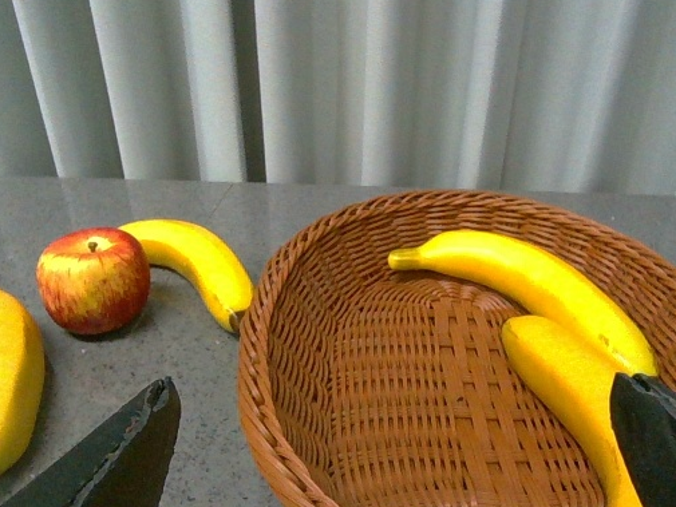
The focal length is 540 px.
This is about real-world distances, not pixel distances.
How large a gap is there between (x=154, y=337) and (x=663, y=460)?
337 mm

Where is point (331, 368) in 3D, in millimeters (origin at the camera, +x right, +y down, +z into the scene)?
(-4, 71, 326)

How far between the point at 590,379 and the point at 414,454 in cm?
9.9

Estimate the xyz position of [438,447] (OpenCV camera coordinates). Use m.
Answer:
(0.052, 0.101, 0.274)

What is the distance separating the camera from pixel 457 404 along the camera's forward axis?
0.301 meters

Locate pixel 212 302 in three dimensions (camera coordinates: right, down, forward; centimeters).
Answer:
(-8.8, 3.5, 37.3)

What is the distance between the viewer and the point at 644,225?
0.547 meters

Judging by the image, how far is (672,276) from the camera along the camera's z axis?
1.062 ft

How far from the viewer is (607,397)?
0.259 metres

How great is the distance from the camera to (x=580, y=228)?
38.3 cm

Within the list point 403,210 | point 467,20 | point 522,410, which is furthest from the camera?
point 467,20

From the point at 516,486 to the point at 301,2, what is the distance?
19.86 inches

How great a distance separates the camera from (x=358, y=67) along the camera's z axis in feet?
1.963

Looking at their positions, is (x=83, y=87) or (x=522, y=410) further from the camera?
(x=83, y=87)

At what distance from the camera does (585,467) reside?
0.262 metres

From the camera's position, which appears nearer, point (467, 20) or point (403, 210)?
point (403, 210)

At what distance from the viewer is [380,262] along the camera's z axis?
41.4cm

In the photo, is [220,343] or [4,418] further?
[220,343]

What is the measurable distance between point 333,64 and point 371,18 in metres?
0.072

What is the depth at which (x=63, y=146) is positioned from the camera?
636mm

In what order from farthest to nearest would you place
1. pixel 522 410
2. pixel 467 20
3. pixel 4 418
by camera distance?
pixel 467 20
pixel 522 410
pixel 4 418

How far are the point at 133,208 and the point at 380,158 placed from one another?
0.283 m

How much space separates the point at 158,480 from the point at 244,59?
1.857ft
